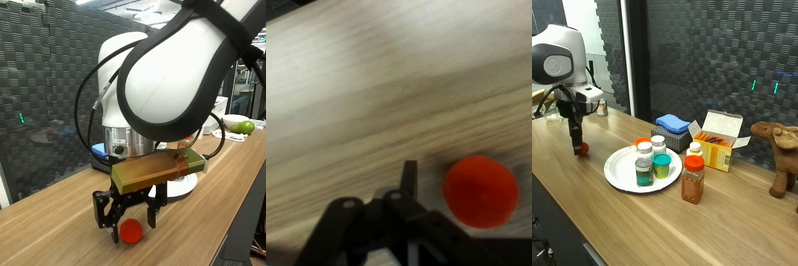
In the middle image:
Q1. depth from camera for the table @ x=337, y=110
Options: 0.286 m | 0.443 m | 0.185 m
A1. 0.185 m

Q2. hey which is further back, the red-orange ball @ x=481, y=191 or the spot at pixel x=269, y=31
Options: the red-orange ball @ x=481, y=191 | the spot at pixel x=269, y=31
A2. the spot at pixel x=269, y=31

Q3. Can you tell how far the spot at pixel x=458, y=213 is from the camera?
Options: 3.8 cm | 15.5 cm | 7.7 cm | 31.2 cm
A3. 15.5 cm

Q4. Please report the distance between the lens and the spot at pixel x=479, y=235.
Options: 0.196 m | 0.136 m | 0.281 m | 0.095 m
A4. 0.196 m

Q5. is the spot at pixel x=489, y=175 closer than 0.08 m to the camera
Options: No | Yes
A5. No

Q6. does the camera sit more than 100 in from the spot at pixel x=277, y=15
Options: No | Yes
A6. No

